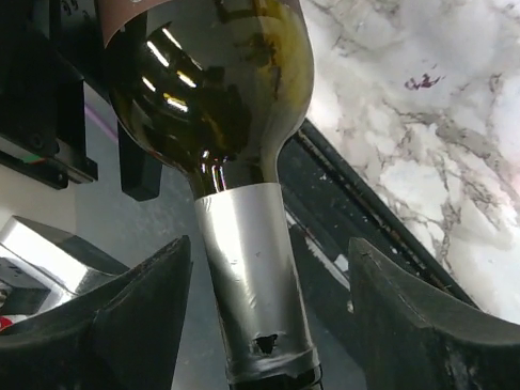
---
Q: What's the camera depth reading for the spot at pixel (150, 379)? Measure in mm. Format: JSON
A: {"result_mm": 100}
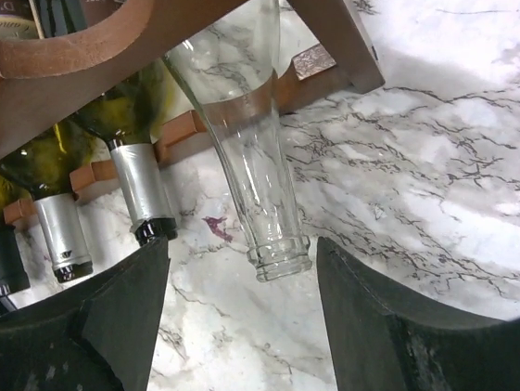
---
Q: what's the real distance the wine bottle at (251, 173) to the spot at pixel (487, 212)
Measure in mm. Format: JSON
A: {"result_mm": 123}
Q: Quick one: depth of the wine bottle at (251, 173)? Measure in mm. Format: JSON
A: {"result_mm": 189}
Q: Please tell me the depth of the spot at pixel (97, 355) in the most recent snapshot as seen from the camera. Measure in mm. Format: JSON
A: {"result_mm": 83}
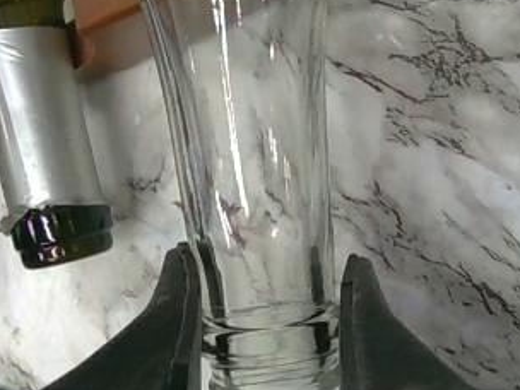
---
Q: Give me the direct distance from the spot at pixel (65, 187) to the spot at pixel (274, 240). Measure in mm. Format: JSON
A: {"result_mm": 85}
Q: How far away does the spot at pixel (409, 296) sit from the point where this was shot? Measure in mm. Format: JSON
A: {"result_mm": 173}
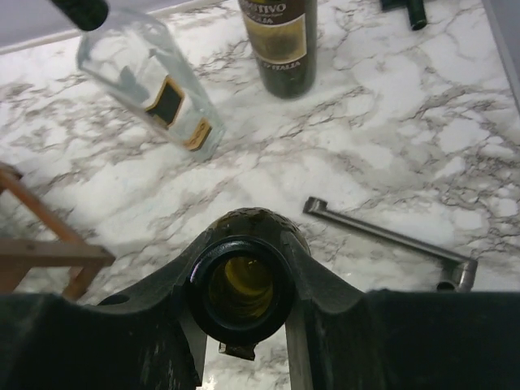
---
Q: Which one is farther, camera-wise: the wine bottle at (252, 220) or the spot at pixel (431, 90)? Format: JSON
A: {"result": "spot at pixel (431, 90)"}
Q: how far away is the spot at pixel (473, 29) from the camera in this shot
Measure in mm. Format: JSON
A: {"result_mm": 408}
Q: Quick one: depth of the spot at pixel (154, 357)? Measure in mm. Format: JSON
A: {"result_mm": 64}
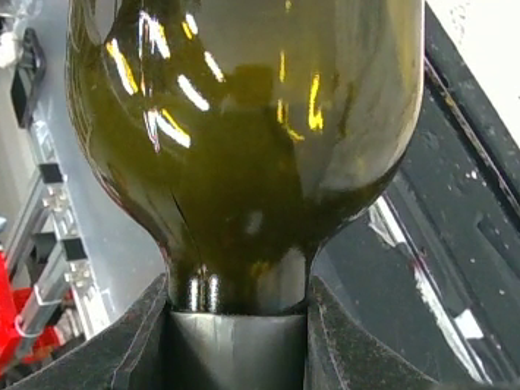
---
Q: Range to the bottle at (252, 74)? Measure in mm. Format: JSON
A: {"result_mm": 92}
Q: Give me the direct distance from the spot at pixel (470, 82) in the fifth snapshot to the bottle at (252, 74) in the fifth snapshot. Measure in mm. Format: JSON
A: {"result_mm": 242}
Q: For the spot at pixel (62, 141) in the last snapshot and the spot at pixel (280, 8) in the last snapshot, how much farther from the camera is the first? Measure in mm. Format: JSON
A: {"result_mm": 679}
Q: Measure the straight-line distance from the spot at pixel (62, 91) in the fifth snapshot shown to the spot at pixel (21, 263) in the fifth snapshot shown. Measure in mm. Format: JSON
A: {"result_mm": 333}
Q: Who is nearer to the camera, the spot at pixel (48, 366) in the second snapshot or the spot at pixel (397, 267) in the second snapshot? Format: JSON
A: {"result": "spot at pixel (48, 366) in the second snapshot"}
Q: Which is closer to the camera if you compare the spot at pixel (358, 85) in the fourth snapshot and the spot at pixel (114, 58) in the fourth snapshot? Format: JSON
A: {"result": "spot at pixel (114, 58) in the fourth snapshot"}
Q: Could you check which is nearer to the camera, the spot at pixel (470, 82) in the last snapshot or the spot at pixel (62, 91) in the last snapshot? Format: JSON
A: {"result": "spot at pixel (470, 82) in the last snapshot"}
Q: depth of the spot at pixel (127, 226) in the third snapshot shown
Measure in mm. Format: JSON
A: {"result_mm": 233}
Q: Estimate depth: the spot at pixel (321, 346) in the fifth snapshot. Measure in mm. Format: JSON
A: {"result_mm": 94}
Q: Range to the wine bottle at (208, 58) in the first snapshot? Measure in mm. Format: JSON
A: {"result_mm": 123}
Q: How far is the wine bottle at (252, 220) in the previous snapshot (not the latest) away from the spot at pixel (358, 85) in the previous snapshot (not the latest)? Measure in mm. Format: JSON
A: {"result_mm": 347}
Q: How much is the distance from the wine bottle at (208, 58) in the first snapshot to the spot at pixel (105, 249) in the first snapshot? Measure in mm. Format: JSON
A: {"result_mm": 628}
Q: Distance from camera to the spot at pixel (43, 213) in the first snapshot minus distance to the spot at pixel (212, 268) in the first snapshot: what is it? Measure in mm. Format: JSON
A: {"result_mm": 24}
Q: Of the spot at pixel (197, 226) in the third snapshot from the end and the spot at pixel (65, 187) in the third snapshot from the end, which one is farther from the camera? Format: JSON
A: {"result": "spot at pixel (65, 187) in the third snapshot from the end"}
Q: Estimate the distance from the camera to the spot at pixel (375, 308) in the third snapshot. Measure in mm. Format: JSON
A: {"result_mm": 108}
